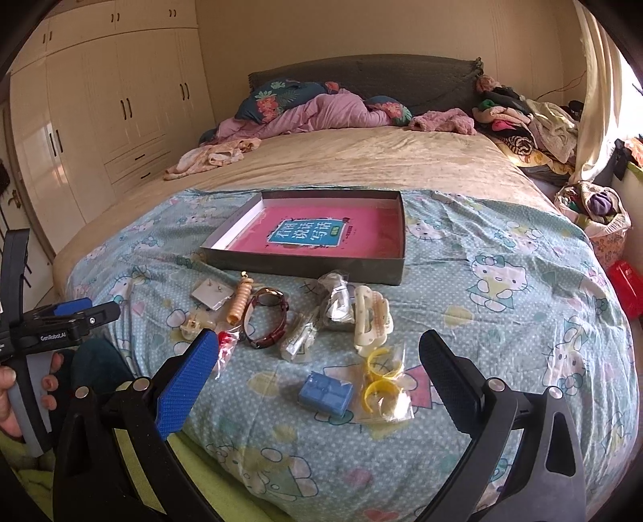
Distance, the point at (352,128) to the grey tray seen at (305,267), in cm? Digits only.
140
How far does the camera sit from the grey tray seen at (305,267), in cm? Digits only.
32
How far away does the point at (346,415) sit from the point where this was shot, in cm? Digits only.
19
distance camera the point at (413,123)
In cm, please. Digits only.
123
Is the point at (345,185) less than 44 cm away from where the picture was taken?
no
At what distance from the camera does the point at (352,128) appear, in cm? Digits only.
139
